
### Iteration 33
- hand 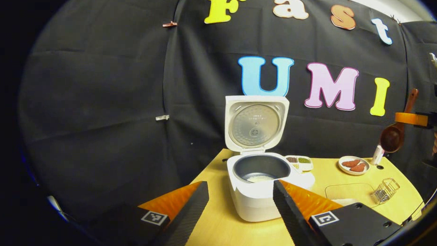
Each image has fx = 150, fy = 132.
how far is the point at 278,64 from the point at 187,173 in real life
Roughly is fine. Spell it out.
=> one thousand fifty-two millimetres
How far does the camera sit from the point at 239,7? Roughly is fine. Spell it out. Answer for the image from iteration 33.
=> six hundred ninety millimetres

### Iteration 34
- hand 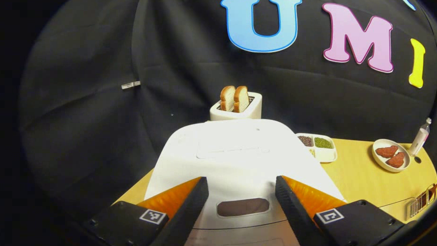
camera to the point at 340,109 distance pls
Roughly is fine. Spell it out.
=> four hundred fifty-seven millimetres
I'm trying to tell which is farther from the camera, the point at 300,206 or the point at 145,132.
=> the point at 145,132
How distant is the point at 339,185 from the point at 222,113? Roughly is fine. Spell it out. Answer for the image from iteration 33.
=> seven hundred eighty-eight millimetres
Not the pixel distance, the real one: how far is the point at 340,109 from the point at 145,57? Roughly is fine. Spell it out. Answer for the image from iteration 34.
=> nine hundred fifty-eight millimetres
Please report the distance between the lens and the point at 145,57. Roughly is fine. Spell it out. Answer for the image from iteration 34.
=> six hundred forty-eight millimetres
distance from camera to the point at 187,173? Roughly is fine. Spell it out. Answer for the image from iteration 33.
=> one thousand seventy-eight millimetres
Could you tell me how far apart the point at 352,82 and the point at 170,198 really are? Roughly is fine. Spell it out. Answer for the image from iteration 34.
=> six hundred fifty-nine millimetres
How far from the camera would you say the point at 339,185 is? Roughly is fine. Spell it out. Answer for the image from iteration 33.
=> four hundred thirty-one millimetres
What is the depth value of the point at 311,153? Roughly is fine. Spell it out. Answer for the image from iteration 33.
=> eight hundred four millimetres
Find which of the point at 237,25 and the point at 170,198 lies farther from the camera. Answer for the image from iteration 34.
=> the point at 237,25
